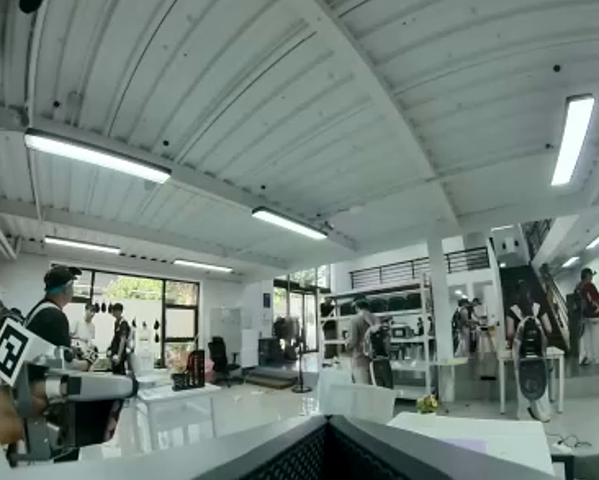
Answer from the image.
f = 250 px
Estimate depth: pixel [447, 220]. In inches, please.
143.0

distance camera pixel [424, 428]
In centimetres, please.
79.5

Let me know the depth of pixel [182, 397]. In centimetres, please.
155.0

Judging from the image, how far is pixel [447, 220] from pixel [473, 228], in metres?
0.448

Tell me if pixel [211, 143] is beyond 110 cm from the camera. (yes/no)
Yes

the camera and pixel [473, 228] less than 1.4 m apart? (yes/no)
No

